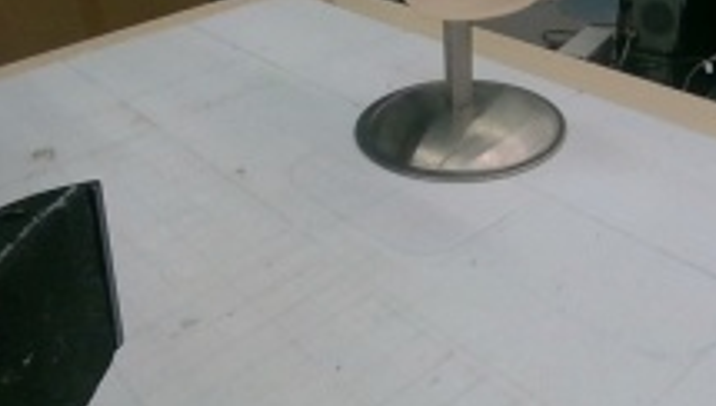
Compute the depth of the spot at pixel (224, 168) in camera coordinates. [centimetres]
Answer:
49.2cm
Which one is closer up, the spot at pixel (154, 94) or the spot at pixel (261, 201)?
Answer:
the spot at pixel (261, 201)
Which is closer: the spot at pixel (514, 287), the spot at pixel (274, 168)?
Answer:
the spot at pixel (514, 287)
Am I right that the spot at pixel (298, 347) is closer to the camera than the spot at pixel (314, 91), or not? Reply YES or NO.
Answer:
YES
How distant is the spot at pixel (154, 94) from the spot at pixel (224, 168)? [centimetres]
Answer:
15.0cm
